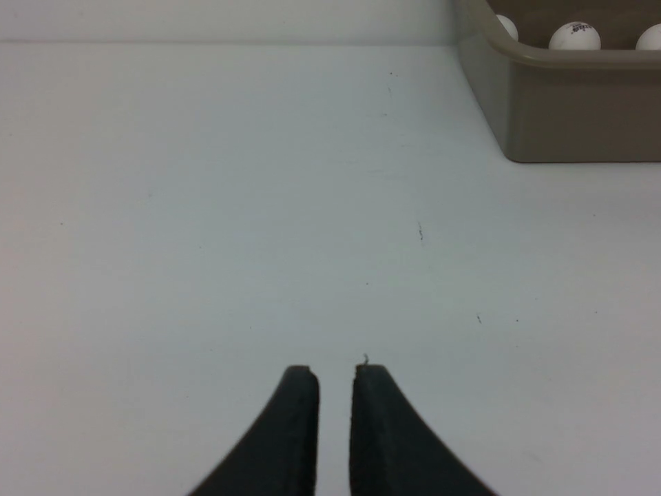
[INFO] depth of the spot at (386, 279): 33.9 cm.
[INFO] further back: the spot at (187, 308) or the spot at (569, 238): The spot at (569, 238).
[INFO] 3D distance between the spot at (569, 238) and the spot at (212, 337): 21.6 cm.
